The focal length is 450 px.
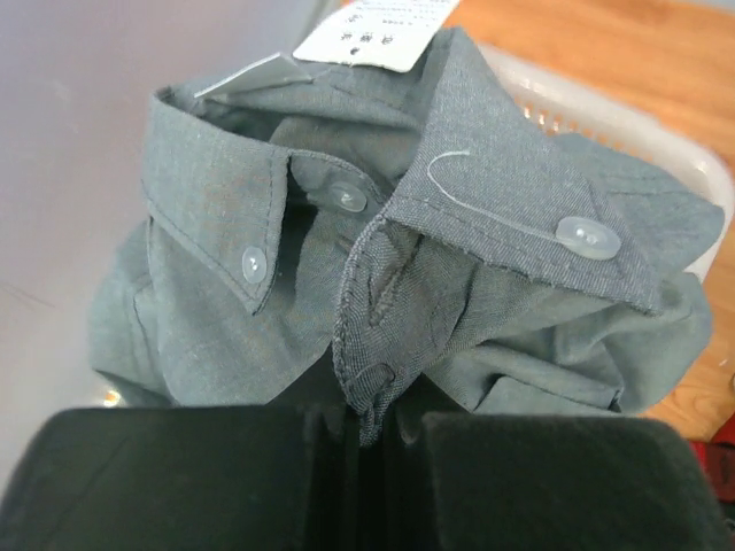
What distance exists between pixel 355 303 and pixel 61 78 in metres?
0.31

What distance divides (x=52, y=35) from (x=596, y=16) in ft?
1.43

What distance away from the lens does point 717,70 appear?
38.4cm

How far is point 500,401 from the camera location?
0.15 metres

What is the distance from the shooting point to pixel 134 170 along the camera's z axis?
0.37 meters

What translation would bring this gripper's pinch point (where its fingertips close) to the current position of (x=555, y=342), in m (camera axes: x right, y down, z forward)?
(0.064, 0.004, 0.008)

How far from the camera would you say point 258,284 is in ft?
0.44

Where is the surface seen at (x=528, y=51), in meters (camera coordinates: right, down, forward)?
(0.143, -0.212, 0.411)

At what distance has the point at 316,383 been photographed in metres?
0.09

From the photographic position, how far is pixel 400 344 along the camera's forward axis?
94 mm

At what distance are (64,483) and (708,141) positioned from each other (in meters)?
0.48

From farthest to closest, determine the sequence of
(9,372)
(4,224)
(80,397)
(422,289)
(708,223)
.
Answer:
(80,397) → (9,372) → (4,224) → (708,223) → (422,289)

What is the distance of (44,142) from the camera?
28.9 centimetres

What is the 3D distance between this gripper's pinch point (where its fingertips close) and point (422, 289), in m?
0.06

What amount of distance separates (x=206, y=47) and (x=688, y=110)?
0.42 metres

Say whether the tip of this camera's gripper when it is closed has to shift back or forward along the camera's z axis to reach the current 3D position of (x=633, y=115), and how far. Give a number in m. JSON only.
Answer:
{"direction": "forward", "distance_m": 0.130}

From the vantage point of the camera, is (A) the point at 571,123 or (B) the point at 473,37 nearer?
(A) the point at 571,123

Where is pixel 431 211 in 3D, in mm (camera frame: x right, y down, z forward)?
(12, -14, 93)

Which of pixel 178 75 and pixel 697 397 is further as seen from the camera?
pixel 178 75

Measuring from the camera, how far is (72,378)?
0.40m

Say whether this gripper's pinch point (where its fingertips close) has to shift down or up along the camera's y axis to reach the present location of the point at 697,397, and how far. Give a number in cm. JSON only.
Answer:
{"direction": "down", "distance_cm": 7.2}

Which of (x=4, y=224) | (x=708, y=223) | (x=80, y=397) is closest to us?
(x=708, y=223)

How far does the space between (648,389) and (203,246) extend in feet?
0.59

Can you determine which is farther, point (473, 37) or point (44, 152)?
point (473, 37)

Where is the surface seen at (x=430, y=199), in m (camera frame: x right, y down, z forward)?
(0.012, -0.017, 0.095)

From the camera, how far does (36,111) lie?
277 mm

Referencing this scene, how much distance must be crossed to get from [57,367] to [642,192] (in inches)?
17.28
